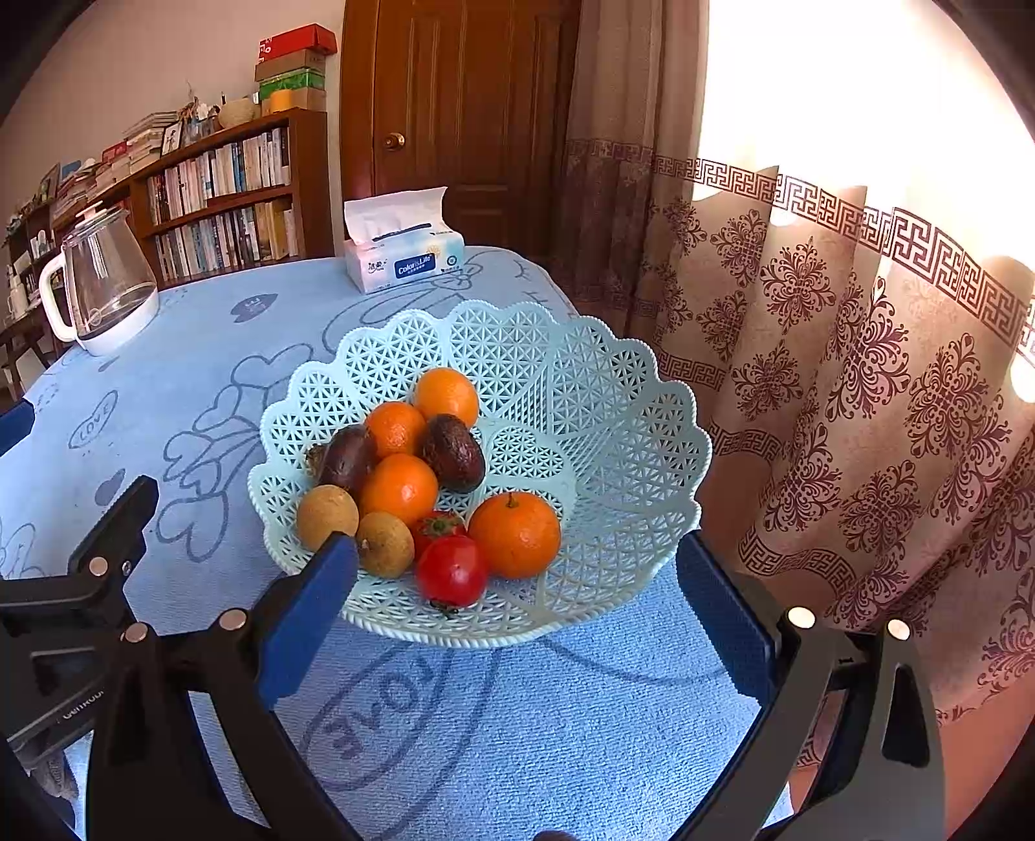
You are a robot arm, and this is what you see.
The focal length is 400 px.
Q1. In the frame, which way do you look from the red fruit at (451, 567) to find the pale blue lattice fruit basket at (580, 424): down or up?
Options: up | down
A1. up

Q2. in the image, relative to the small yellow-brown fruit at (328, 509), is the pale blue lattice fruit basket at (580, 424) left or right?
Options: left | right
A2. right

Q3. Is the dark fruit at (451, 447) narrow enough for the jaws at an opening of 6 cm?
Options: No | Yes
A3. Yes

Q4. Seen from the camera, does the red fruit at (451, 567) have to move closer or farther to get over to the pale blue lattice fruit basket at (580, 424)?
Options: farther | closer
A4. farther

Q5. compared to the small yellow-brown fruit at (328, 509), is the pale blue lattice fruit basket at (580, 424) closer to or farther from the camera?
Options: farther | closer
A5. farther

